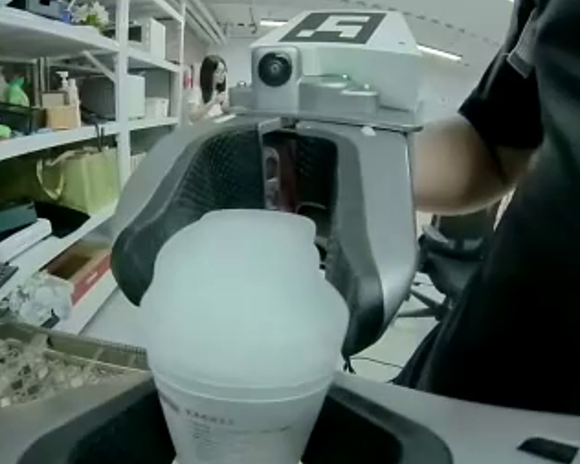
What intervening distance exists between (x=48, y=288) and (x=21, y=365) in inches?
16.69

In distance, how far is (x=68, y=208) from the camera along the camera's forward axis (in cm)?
101.9

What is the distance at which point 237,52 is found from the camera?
463.4 centimetres

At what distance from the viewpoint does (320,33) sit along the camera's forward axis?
12.7cm

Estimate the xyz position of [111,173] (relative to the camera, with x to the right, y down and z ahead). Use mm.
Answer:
(-907, -311, 1220)

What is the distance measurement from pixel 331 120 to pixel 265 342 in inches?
3.74

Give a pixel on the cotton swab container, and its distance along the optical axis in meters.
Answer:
(239, 398), 0.060 meters

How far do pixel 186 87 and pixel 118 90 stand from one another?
1243 mm

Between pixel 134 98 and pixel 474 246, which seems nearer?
pixel 134 98

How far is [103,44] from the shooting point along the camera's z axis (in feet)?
3.015

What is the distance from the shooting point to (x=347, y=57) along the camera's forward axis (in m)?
0.117

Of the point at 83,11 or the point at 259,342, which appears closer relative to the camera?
the point at 259,342

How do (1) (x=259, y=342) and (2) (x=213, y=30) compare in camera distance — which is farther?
(2) (x=213, y=30)

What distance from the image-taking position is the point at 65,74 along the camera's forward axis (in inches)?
33.58

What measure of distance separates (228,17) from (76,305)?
204.12 inches

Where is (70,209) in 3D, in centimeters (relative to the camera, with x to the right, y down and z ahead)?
(-98.7, -10.5, 101.6)

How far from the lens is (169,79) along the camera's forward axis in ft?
6.526

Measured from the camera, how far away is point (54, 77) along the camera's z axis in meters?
1.152
